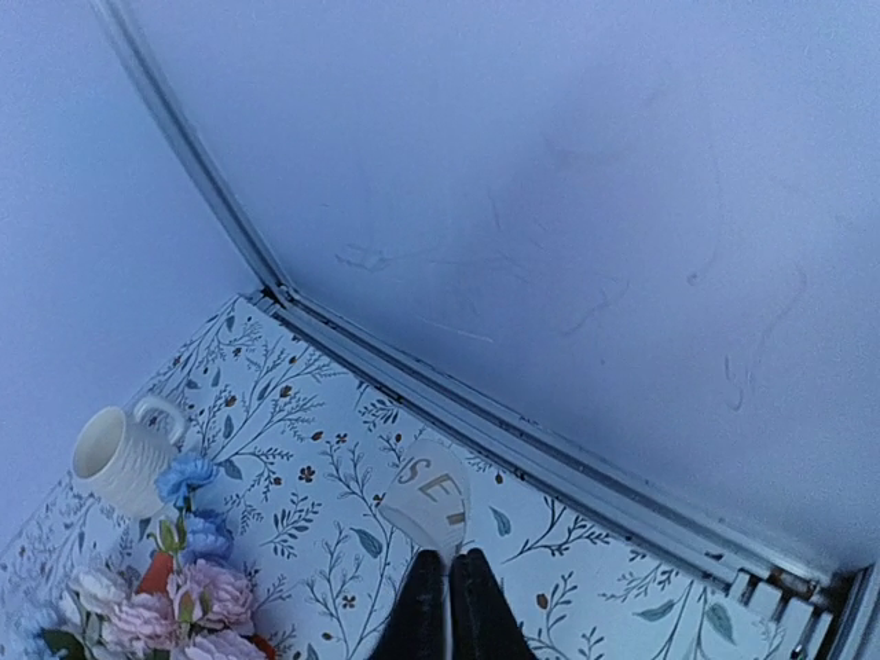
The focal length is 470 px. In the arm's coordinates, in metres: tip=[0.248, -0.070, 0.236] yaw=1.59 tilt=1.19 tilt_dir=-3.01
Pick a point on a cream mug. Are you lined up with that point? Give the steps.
Cream mug: at (120, 454)
Spot straight below the gripper: (543, 631)
Error right in the picture ≈ -0.358 m
Error up in the picture ≈ 0.131 m
Picture right, in the arm's axes = (cos(yaw), sin(yaw)) = (cos(1.59), sin(1.59)) = (-0.019, 1.000)
Picture up, in the arm's axes = (-sin(yaw), cos(yaw)) = (-1.000, -0.019)
Move = error right · picture right + error up · picture up = -0.358 · (-0.019, 1.000) + 0.131 · (-1.000, -0.019) = (-0.124, -0.360) m
Goal = tip + move = (0.248, -0.070) + (-0.124, -0.360) = (0.124, -0.430) m
Distance to move = √((-0.124)² + (-0.360)²) = 0.381 m
Lined up (within 0.02 m)? 0.381 ≥ 0.02, so no
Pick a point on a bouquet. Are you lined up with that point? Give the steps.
Bouquet: at (187, 611)
Spot straight below the gripper: (543, 631)
Error right in the picture ≈ -0.225 m
Error up in the picture ≈ 0.000 m
Picture right, in the arm's axes = (cos(yaw), sin(yaw)) = (cos(1.59), sin(1.59)) = (-0.019, 1.000)
Picture up, in the arm's axes = (-sin(yaw), cos(yaw)) = (-1.000, -0.019)
Move = error right · picture right + error up · picture up = -0.225 · (-0.019, 1.000) + 0.000 · (-1.000, -0.019) = (0.004, -0.225) m
Goal = tip + move = (0.248, -0.070) + (0.004, -0.225) = (0.252, -0.295) m
Distance to move = √(0.004² + (-0.225)²) = 0.225 m
Lined up (within 0.02 m)? 0.225 ≥ 0.02, so no
